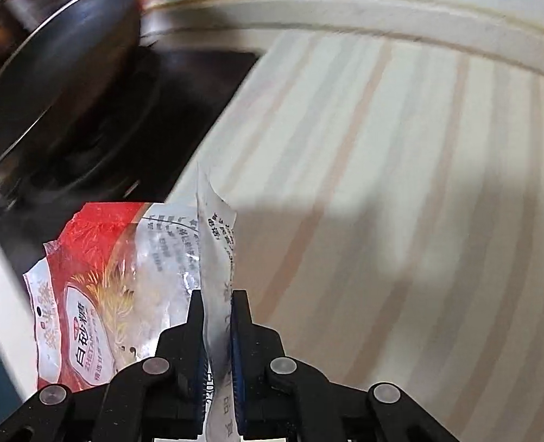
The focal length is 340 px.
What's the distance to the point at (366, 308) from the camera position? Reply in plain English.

The camera is separated from the point at (366, 308) by 20.9cm.

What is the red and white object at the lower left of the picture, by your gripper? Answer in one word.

Wrapper

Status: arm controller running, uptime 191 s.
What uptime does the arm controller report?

The arm controller reports an uptime of 191 s.

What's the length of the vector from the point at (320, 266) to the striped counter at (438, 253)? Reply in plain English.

From the point at (320, 266) to the striped counter at (438, 253) it is 8.3cm.

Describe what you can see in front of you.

A crumpled red and white plastic wrapper is at your black gripper, on the lower left. Beyond it is a pale surface with beige stripes, and a dark, blurry round object sits on a black area in the upper left.

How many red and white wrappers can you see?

Just one

